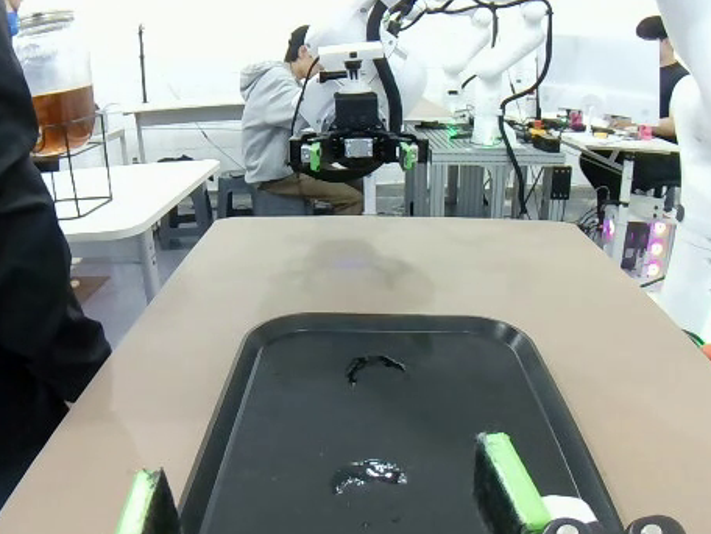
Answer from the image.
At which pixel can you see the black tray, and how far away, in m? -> (384, 470), 0.4 m
